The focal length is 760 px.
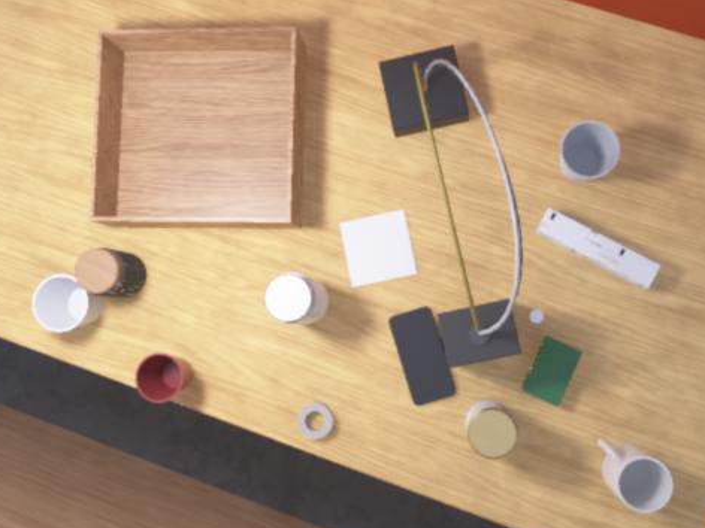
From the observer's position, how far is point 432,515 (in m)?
1.824

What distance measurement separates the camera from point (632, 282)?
117.4cm

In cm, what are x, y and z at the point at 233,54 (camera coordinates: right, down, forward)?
(-20.0, -35.4, 129.1)

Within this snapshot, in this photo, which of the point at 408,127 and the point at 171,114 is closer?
the point at 408,127

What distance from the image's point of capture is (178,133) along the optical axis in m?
1.293

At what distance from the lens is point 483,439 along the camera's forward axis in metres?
1.087

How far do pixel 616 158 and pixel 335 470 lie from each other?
1091 millimetres

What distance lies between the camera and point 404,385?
1216 millimetres

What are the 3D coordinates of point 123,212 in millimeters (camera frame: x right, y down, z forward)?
(-384, -87, 1295)

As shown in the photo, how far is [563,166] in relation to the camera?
1.135 metres

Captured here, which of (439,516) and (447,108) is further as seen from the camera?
(439,516)

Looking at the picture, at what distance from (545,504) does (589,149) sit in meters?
0.563

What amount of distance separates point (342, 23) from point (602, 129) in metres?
0.465

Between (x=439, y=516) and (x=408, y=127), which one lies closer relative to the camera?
(x=408, y=127)

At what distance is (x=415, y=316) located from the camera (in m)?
1.213

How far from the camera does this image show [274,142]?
4.169 feet

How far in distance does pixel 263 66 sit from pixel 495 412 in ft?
2.226
